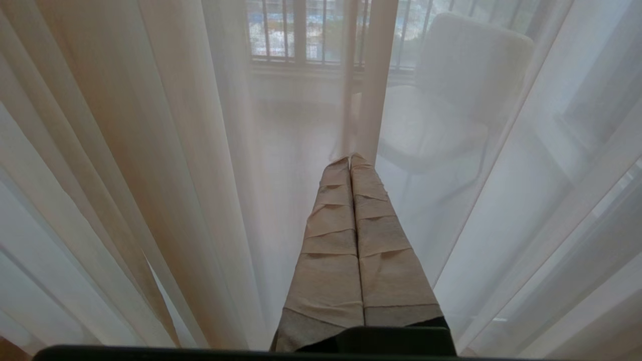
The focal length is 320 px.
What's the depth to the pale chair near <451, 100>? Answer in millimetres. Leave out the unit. 367
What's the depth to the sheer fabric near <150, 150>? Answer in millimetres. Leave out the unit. 396
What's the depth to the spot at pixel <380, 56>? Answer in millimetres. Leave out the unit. 326
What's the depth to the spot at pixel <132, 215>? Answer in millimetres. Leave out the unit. 464
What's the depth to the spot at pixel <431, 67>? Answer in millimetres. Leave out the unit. 343
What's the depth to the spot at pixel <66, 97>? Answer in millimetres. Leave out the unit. 331
